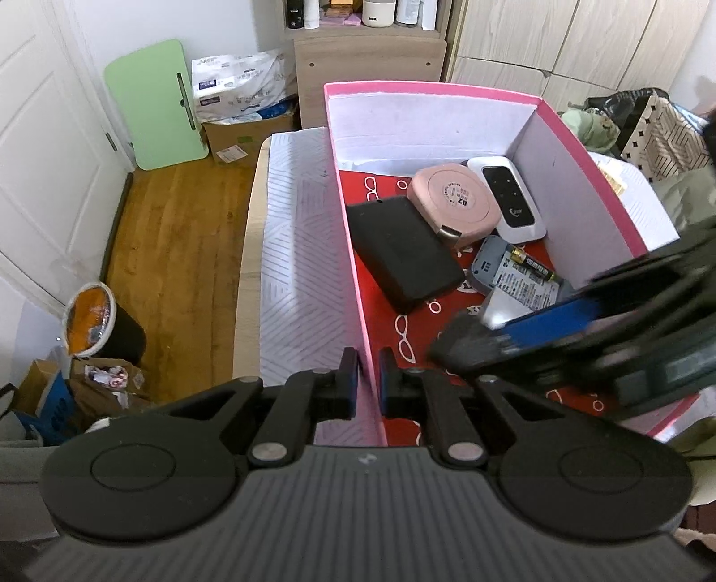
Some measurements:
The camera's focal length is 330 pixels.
Q1. Estimate depth: the surface at 464,309.
A1. Maybe 24.4 cm.

Q2. Can you tell how far the surface at 140,70 is from the camera?
A2. Roughly 90.6 cm.

Q3. Of the surface at 319,156 and the surface at 147,192, which one is farther from the camera?
A3. The surface at 147,192 is more distant.

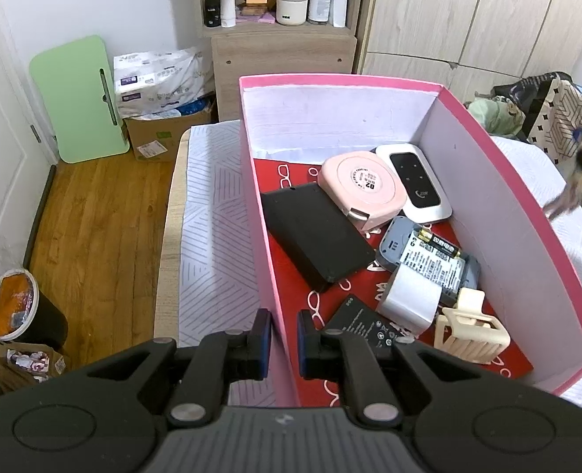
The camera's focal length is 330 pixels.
Q4. Estimate depth: the surface at 440,100.
A4. Maybe 30.1 cm.

Q5. Can you tell how far the surface at 496,65 is from the camera?
A5. Roughly 99.8 cm.

Q6. Of the surface at 335,82 and the surface at 446,25, which one is farther from the camera?
A6. The surface at 446,25 is more distant.

